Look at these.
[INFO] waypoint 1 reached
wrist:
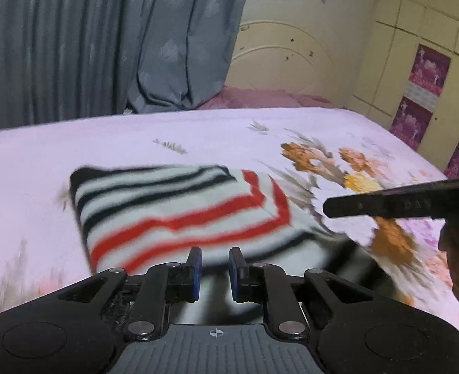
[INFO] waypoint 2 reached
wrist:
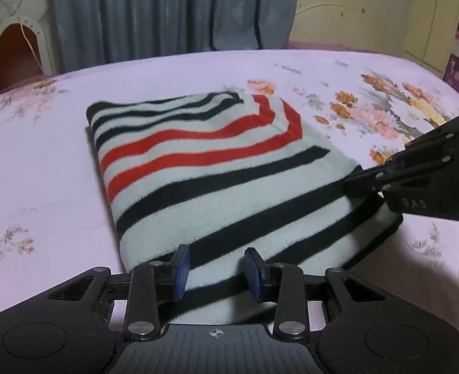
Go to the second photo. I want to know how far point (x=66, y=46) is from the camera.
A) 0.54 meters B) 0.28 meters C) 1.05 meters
C) 1.05 meters
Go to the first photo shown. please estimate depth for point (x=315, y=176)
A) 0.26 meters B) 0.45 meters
B) 0.45 meters
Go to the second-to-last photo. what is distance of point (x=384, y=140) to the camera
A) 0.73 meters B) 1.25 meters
A) 0.73 meters
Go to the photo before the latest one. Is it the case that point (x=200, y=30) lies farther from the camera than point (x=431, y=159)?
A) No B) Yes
A) No
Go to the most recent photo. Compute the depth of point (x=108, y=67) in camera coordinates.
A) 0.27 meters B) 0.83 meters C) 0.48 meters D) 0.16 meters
C) 0.48 meters
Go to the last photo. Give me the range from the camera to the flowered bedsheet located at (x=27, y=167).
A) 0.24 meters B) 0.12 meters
A) 0.24 meters
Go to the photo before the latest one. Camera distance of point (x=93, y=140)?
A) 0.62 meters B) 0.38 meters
B) 0.38 meters
